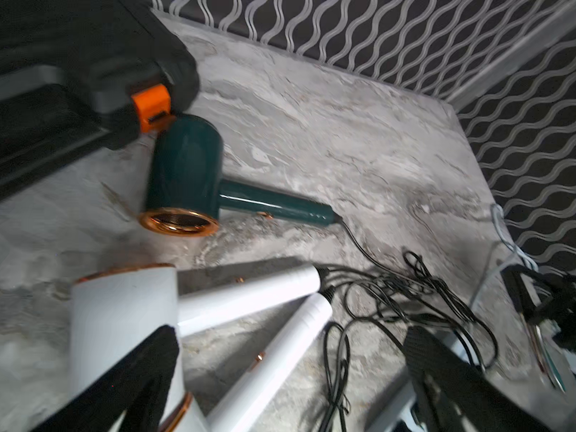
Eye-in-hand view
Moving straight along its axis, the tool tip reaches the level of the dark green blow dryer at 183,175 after 15.5 cm.
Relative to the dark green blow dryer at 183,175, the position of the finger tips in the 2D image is lower.
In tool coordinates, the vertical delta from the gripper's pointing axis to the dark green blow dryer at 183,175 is 0.6 cm up.
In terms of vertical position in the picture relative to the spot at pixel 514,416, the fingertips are further up.
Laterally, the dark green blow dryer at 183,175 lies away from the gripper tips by 10.4 cm left.
